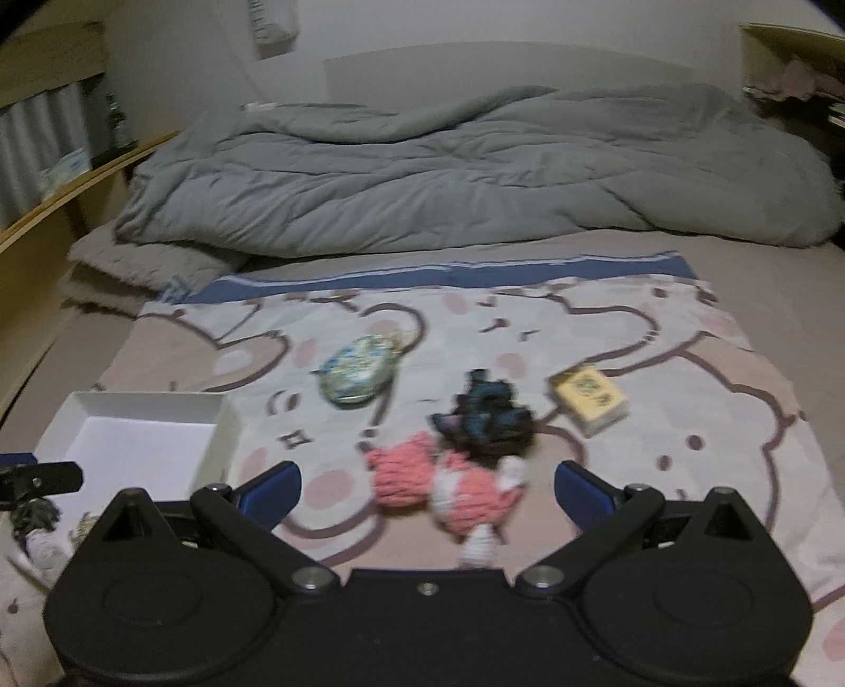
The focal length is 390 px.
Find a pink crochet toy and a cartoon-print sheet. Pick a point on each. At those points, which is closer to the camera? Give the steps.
Pink crochet toy: at (468, 497), depth ≈ 27.1 cm
Cartoon-print sheet: at (714, 416), depth ≈ 32.5 cm
Compare the depths: 27.1 < 32.5
Answer: pink crochet toy
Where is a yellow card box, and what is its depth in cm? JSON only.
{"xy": [582, 390], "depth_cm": 35.9}
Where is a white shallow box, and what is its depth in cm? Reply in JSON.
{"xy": [171, 444], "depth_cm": 38.3}
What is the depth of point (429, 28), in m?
0.796
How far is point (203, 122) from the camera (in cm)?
75.6
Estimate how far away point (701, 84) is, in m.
0.677
